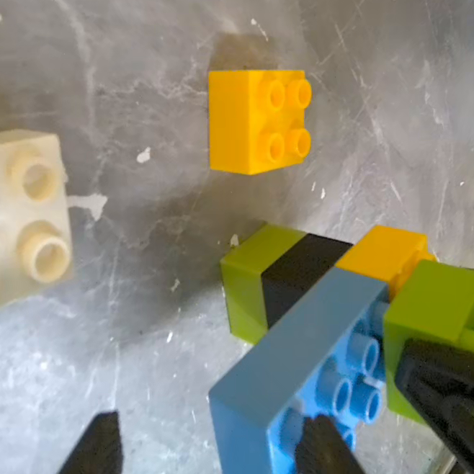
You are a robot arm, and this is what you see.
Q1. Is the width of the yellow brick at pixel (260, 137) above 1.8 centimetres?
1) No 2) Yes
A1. 2) Yes

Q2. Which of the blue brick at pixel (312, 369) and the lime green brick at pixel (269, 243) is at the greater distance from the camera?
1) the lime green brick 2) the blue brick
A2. 1) the lime green brick

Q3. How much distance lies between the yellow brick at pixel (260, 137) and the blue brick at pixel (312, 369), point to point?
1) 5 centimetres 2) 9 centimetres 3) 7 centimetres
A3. 3) 7 centimetres

